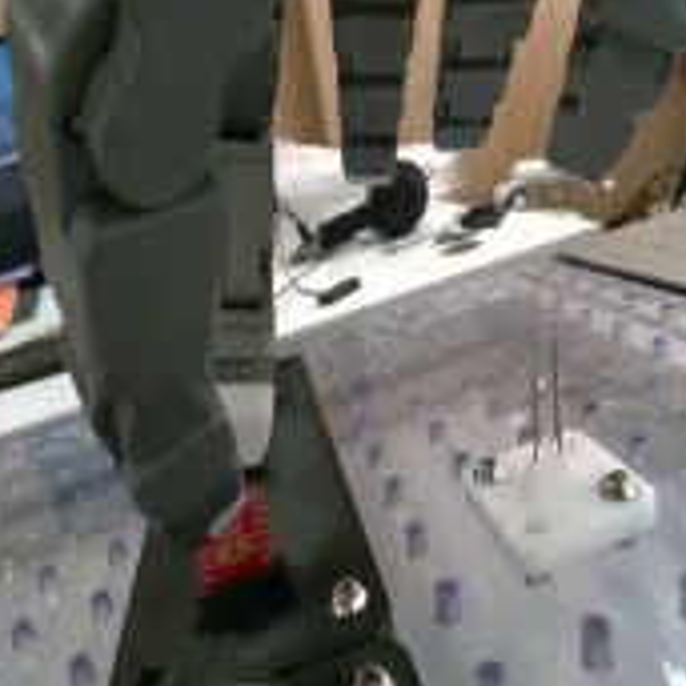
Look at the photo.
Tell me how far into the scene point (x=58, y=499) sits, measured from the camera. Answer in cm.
25.0
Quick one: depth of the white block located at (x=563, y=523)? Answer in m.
0.141
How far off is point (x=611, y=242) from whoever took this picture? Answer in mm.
374
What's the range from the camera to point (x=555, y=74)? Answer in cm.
272.9
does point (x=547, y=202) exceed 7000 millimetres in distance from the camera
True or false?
False
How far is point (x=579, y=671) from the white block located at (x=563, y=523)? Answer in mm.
33
